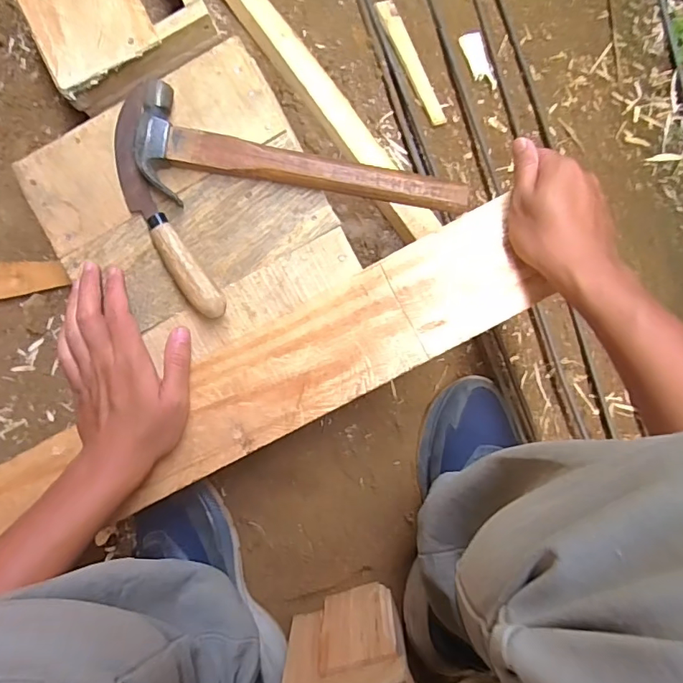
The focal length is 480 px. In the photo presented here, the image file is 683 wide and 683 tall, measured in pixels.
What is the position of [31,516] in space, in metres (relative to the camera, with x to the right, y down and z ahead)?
(-0.225, 0.127, 0.350)

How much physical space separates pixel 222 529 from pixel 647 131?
0.70m

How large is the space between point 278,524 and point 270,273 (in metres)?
0.28

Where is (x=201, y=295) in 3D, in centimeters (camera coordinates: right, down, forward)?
(-11.6, -3.8, 39.9)

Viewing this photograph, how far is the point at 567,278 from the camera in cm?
36.2

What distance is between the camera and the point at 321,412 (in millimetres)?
425

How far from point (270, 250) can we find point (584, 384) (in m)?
0.42

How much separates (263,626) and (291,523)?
0.360 ft

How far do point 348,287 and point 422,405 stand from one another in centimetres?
19.6

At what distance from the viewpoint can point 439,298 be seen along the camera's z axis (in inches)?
16.49

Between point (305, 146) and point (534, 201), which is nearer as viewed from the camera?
point (534, 201)

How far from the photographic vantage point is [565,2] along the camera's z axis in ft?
2.00

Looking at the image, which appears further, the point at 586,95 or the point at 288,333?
the point at 586,95

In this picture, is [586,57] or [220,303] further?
[586,57]

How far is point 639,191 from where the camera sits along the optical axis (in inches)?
23.68

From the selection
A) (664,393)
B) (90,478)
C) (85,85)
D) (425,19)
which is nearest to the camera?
(664,393)

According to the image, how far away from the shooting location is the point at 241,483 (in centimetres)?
52.3

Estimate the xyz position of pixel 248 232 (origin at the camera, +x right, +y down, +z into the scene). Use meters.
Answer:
(-0.082, -0.096, 0.423)

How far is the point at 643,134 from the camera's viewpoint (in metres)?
0.61

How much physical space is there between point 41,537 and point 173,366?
152 millimetres

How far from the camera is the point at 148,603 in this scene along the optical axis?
0.38m

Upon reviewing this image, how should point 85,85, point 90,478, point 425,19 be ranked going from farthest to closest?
1. point 425,19
2. point 85,85
3. point 90,478

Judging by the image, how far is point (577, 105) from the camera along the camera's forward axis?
606 millimetres
